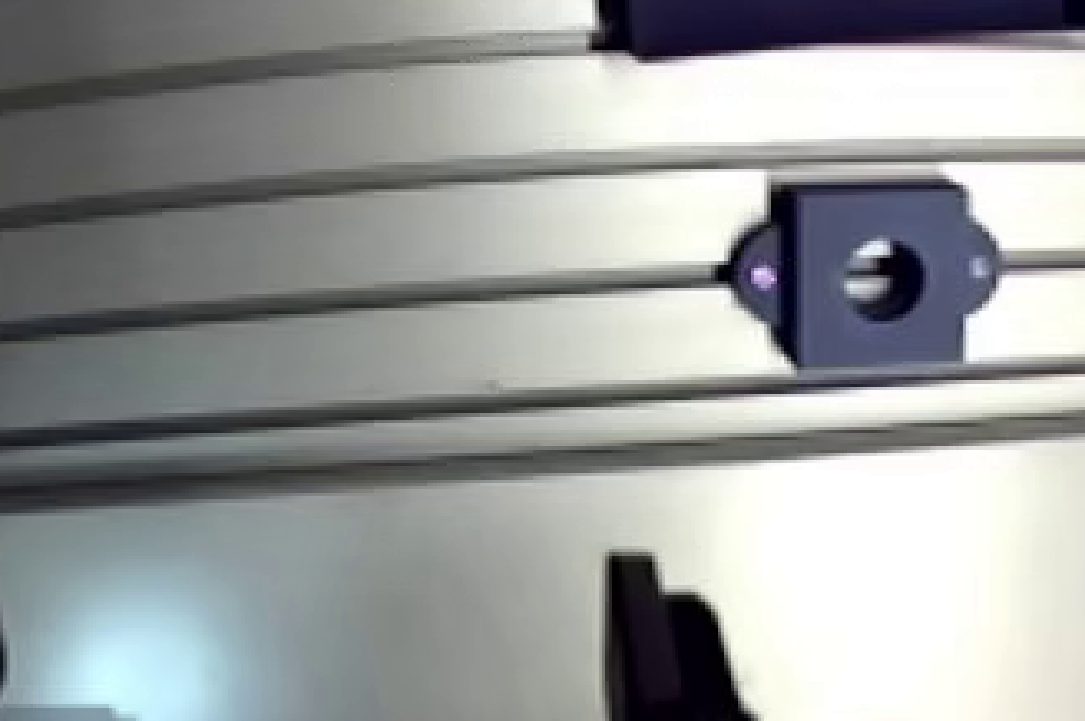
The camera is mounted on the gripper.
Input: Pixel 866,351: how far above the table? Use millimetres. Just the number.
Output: 21
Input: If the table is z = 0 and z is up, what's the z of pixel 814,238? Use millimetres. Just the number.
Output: 22
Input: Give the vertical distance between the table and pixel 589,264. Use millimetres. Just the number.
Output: 0
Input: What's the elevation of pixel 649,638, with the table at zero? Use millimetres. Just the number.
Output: 387
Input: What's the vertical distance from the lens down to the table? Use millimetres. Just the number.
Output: 512
